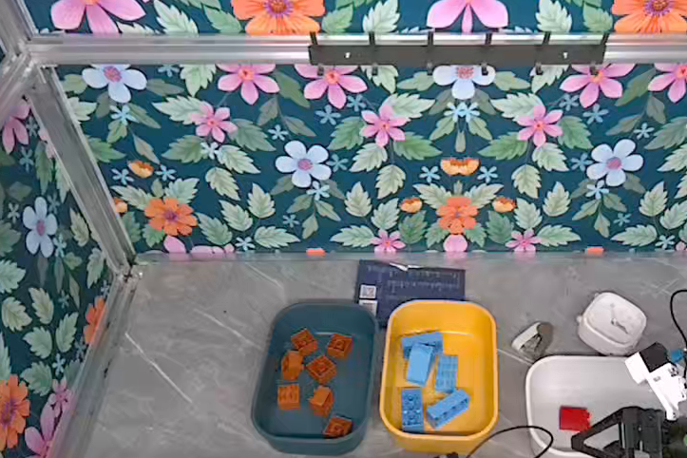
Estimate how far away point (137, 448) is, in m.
0.982
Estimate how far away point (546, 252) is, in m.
1.248
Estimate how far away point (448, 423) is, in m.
0.998
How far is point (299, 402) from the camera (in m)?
1.010
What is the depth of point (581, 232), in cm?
122.2
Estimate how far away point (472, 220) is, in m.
1.205
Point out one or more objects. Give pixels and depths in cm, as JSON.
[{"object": "small grey clip", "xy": [533, 342], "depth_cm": 108.5}, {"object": "white round device", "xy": [611, 324], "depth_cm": 108.6}, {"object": "dark blue card", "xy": [382, 285], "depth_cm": 116.3}]
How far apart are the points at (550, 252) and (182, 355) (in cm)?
65.1
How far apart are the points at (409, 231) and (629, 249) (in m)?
0.401
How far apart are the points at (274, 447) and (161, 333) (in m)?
0.302
